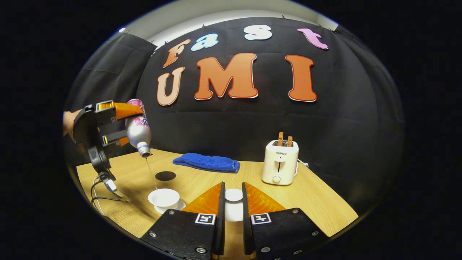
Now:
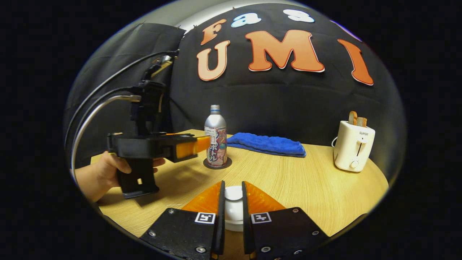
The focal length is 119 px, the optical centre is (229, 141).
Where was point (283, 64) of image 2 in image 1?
[221, 93]
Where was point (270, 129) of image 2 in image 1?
[212, 150]
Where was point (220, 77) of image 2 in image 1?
[173, 103]
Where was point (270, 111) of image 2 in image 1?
[211, 134]
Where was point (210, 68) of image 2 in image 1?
[166, 94]
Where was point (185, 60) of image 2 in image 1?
[149, 81]
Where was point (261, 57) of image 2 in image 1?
[205, 86]
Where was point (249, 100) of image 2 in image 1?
[194, 124]
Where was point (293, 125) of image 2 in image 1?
[230, 145]
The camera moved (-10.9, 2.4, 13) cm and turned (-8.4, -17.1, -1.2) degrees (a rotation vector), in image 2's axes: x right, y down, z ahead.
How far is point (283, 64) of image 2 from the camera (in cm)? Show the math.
In image 1: (221, 93)
Lens distortion: too large to triangulate
Depth by eye ≈ 40.8 cm
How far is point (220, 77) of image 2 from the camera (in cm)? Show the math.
In image 1: (173, 103)
Lens distortion: too large to triangulate
Depth by eye ≈ 62.9 cm
